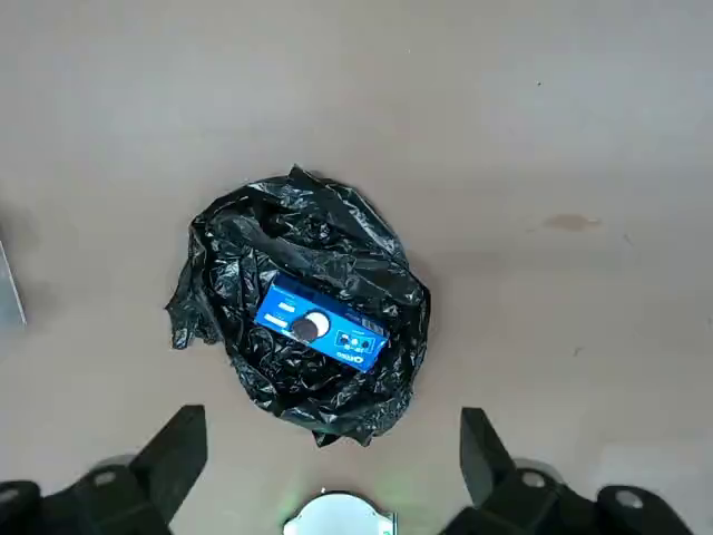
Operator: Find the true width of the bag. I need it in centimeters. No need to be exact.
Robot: About 37 centimetres, judging by the image.
